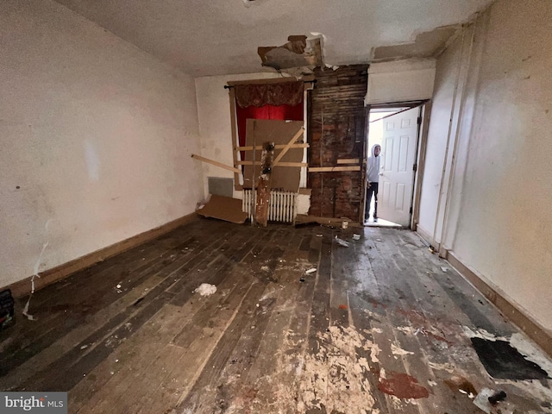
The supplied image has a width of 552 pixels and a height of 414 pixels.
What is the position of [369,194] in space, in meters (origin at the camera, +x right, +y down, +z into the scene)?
(1.93, -0.26, 4.70)

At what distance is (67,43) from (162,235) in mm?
2533

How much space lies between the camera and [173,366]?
1.38 metres

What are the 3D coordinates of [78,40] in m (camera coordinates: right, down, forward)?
(-2.09, -1.75, 2.41)

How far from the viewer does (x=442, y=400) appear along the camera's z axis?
3.88 ft

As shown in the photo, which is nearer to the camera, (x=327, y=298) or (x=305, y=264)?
(x=327, y=298)

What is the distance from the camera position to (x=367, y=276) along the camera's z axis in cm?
243

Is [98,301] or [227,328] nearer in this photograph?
[227,328]

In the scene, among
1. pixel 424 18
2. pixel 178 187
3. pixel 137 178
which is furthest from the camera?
pixel 178 187

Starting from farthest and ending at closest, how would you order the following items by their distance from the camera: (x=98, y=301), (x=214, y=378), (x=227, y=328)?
(x=98, y=301)
(x=227, y=328)
(x=214, y=378)

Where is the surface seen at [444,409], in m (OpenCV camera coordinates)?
(0.84, 1.01, 1.14)

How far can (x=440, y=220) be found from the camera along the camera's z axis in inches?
119

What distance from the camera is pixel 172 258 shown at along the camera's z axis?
9.36ft

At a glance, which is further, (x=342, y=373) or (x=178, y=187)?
(x=178, y=187)

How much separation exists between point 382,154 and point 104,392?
4914 mm

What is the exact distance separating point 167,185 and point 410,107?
429cm

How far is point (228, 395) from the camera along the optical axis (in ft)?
3.96

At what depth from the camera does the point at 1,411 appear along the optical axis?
1.16 meters

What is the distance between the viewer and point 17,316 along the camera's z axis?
183 centimetres

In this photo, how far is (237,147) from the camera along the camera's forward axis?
446cm

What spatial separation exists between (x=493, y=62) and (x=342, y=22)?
153cm

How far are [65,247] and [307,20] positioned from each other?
3560mm

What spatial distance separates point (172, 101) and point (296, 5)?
2553 mm
